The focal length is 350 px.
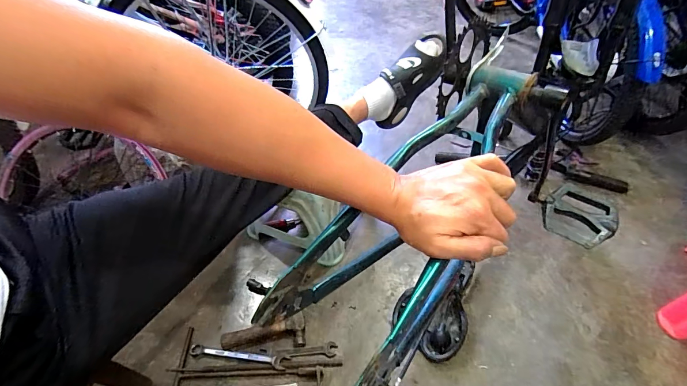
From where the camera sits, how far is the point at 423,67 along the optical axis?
0.837m

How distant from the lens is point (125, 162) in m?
0.802

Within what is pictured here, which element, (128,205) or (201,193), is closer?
(128,205)

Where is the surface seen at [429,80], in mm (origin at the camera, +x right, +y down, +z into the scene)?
(217, -285, 882)

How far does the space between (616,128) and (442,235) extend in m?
0.947

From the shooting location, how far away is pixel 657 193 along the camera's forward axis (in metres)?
0.944

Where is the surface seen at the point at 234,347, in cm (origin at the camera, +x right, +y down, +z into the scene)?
(-22.8, 32.3, 72.8)

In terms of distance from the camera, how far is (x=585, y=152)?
43.42 inches

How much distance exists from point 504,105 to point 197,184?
0.485m

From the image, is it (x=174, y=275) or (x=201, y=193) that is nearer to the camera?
(x=174, y=275)

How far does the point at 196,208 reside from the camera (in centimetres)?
57.7

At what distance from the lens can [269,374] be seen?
0.697 meters

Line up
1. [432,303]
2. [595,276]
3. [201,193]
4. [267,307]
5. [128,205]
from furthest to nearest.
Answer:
[595,276] > [201,193] > [128,205] > [432,303] > [267,307]

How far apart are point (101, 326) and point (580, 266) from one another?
942 mm

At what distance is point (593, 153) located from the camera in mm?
1094

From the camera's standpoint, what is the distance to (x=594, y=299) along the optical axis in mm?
757

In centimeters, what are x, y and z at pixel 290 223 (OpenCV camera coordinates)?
(-14.6, 8.5, 96.1)

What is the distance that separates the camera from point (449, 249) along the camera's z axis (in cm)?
31.6

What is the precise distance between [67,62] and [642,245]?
1106 mm

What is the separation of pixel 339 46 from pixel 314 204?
1.254 metres

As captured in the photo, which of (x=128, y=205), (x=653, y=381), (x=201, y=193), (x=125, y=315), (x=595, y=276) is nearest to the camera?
(x=125, y=315)

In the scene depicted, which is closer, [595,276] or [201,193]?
[201,193]

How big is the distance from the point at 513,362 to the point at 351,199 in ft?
1.947
